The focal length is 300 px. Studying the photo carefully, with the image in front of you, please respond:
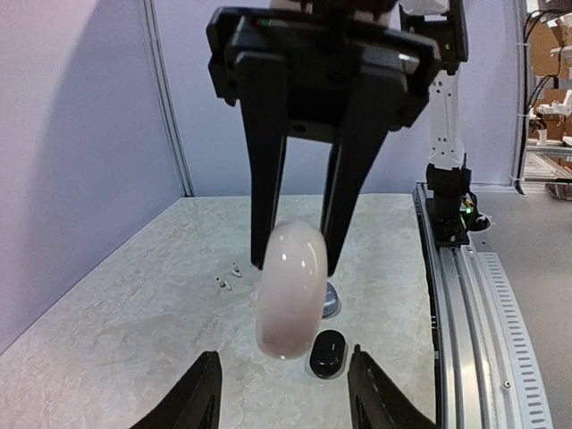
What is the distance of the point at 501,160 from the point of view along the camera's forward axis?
66.4cm

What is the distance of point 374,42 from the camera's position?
4.18 inches

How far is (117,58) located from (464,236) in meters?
0.949

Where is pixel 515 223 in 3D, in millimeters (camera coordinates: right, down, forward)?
(495, 29, 522)

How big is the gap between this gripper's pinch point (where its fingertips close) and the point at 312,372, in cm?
28.1

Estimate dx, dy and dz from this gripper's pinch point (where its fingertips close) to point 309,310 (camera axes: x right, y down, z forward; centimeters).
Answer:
(0.8, -2.2, -0.2)

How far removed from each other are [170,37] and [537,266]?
1.092 metres

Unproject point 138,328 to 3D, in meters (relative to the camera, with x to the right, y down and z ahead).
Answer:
(-0.238, 0.193, 0.433)

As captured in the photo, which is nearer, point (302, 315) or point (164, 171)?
point (302, 315)

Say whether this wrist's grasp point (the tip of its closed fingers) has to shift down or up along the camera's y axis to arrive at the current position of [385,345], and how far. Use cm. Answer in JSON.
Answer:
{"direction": "down", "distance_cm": 12.0}

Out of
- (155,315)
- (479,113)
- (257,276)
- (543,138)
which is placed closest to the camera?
(155,315)

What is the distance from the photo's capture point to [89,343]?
0.401 metres

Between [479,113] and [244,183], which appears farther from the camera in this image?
[244,183]

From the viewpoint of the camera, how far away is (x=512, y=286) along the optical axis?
0.378m

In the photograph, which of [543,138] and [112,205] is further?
[543,138]

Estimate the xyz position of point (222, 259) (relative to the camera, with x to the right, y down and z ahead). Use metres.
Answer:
(-0.121, 0.098, 0.593)

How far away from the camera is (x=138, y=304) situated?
48.9cm

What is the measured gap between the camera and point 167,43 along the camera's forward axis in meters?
0.806

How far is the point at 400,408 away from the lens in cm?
6.1

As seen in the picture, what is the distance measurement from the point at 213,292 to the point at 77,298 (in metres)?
0.311

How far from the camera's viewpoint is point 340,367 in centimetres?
33.1

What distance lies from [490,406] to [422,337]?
0.435 ft

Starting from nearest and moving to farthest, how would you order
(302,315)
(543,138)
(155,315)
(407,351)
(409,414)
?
1. (409,414)
2. (302,315)
3. (407,351)
4. (155,315)
5. (543,138)

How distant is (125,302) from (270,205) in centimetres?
51.2

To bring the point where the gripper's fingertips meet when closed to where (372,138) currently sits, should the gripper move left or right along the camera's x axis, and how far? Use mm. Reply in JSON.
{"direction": "right", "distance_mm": 32}

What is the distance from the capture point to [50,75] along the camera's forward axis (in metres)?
0.497

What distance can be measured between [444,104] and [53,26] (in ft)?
2.727
